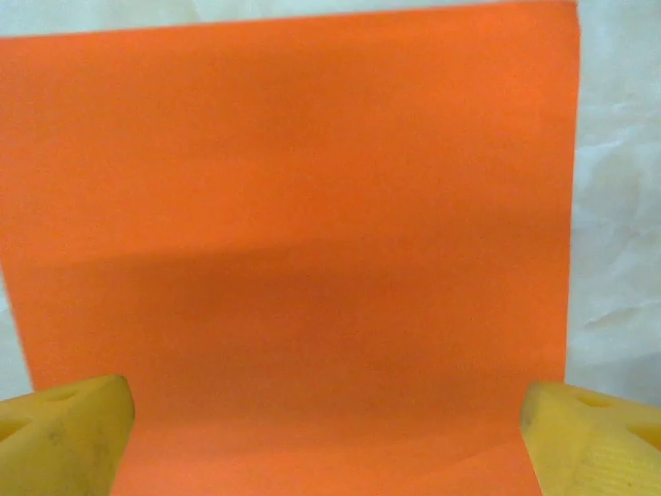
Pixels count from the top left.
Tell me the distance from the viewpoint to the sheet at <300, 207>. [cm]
13.6cm
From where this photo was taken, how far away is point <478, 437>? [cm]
16.1cm
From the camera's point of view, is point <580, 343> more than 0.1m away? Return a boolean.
true
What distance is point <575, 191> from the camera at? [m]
0.143m
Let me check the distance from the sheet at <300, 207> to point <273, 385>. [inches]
2.6in
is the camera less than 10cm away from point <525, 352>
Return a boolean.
false
